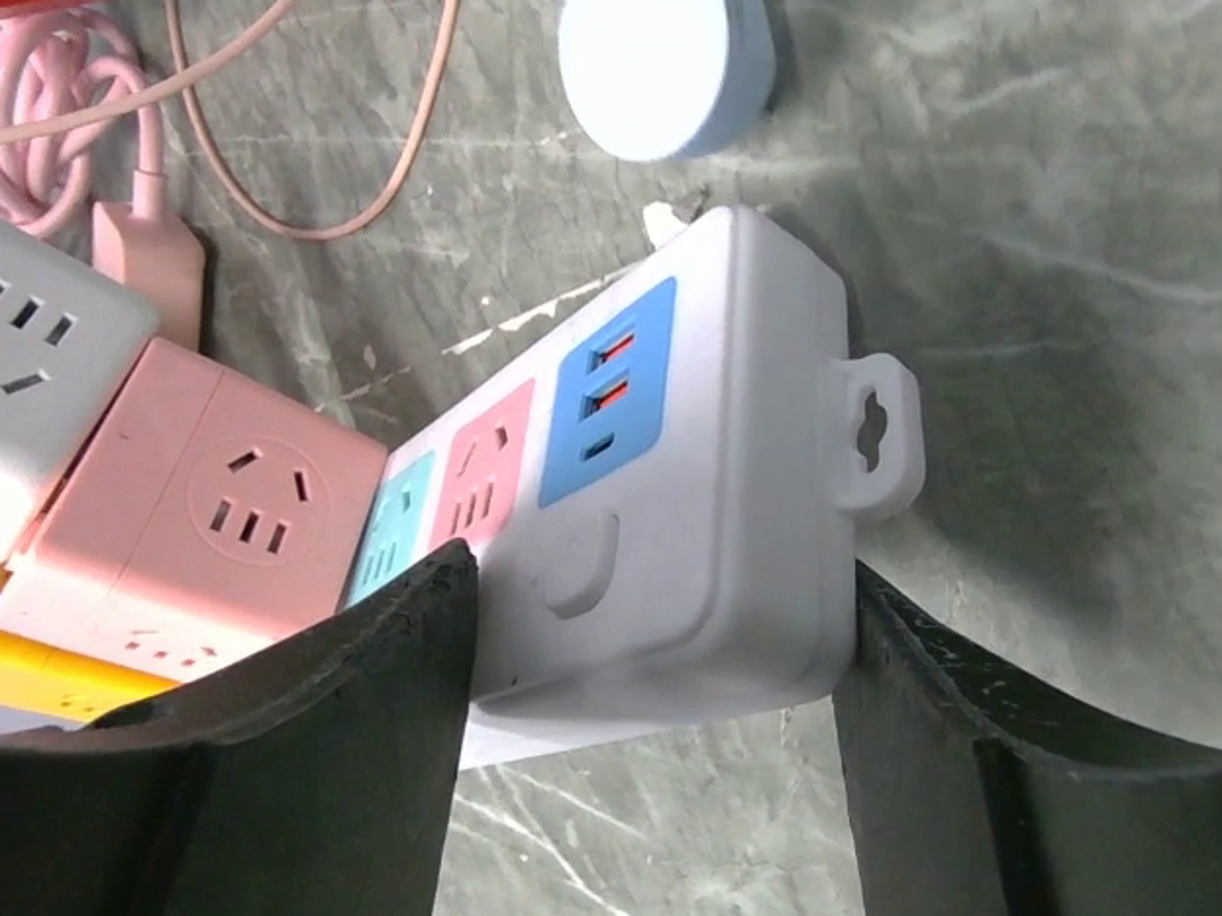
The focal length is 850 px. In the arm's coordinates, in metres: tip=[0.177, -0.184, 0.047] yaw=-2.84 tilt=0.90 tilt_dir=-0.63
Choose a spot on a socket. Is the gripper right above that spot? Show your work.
Socket: at (693, 444)
Spot straight below the gripper: (661, 567)
Gap right in the image ≈ 0.021 m
Gap up in the image ≈ 0.027 m
Image right, in the arm's axes = (cos(yaw), sin(yaw)) = (cos(-2.84), sin(-2.84)) = (-0.955, -0.297)
Image up, in the arm's axes = (-sin(yaw), cos(yaw)) = (0.297, -0.955)
Move = gap right × image right + gap up × image up = 0.021 × (-0.955, -0.297) + 0.027 × (0.297, -0.955) = (-0.012, -0.032) m
Goal = tip + move = (0.177, -0.184) + (-0.012, -0.032) = (0.165, -0.216) m
Length of the move = √((-0.012)² + (-0.032)²) = 0.034 m
Lined up (within 0.02 m)? 0.034 ≥ 0.02, so no
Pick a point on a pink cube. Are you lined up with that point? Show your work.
Pink cube: at (201, 514)
Spot straight below the gripper: (661, 567)
Gap right in the image ≈ -0.106 m
Gap up in the image ≈ -0.002 m
Image right, in the arm's axes = (cos(yaw), sin(yaw)) = (cos(-2.84), sin(-2.84)) = (-0.955, -0.297)
Image up, in the arm's axes = (-sin(yaw), cos(yaw)) = (0.297, -0.955)
Move = gap right × image right + gap up × image up = -0.106 × (-0.955, -0.297) + (-0.002) × (0.297, -0.955) = (0.101, 0.033) m
Goal = tip + move = (0.177, -0.184) + (0.101, 0.033) = (0.278, -0.151) m
Length of the move = √(0.101² + 0.033²) = 0.106 m
Lined up (within 0.02 m)? 0.106 ≥ 0.02, so no
